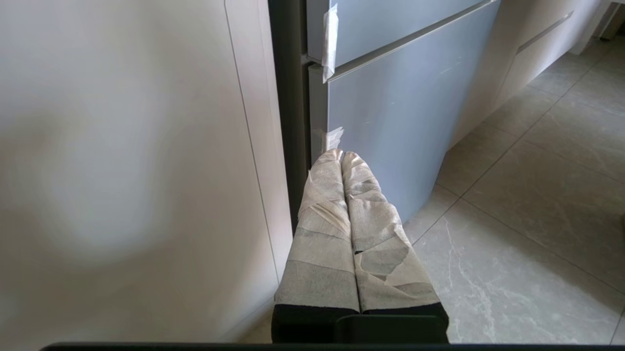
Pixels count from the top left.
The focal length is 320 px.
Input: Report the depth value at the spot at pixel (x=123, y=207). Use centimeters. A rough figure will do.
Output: 45
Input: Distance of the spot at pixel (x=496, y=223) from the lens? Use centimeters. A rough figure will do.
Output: 126
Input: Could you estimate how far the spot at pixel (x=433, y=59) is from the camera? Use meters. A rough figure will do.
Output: 0.68
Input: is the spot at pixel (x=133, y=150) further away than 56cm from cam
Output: No.
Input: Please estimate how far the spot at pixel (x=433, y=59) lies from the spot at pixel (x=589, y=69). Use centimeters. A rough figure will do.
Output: 219
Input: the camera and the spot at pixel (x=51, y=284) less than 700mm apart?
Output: Yes.
